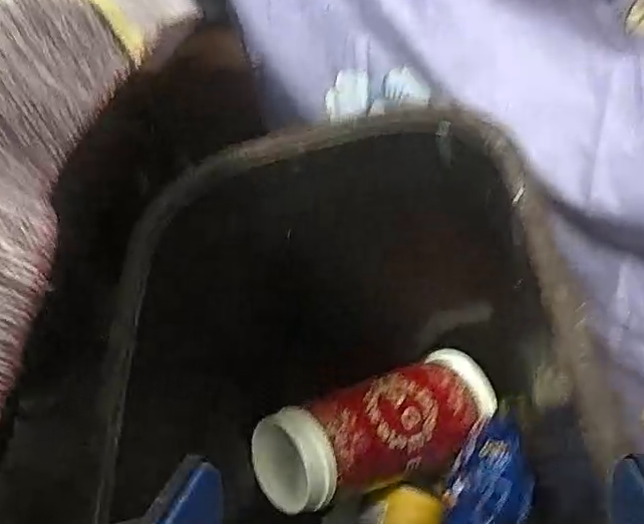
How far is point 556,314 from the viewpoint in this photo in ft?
0.729

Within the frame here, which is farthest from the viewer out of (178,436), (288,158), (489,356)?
(489,356)

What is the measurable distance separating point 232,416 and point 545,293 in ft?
0.719

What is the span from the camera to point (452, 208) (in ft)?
1.175

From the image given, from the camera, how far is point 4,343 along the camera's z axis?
17.5 centimetres

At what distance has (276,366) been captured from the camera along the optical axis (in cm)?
44.9

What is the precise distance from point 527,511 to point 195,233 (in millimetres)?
265

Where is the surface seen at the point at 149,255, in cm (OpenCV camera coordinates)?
(-9.3, -0.4, 32.6)

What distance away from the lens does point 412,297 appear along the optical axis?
0.432m

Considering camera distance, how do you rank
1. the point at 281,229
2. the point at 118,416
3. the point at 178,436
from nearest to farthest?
the point at 118,416 → the point at 178,436 → the point at 281,229

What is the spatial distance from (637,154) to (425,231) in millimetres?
153

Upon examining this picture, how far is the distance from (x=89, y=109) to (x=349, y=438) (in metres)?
0.236

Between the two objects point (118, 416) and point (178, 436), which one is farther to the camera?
point (178, 436)

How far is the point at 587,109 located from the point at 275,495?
13.02 inches

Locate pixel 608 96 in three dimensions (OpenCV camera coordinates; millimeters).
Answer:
(189, -115, 375)

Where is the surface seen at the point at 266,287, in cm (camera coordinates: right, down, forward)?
(-3.7, 1.7, 41.2)

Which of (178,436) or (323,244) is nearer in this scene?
(178,436)

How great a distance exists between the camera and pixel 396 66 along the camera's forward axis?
50.5 centimetres

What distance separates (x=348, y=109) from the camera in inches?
21.76

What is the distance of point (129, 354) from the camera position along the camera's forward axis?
0.928ft

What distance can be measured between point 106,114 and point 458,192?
196 millimetres

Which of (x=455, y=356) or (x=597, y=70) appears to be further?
(x=455, y=356)

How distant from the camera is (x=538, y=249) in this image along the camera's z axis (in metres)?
0.245
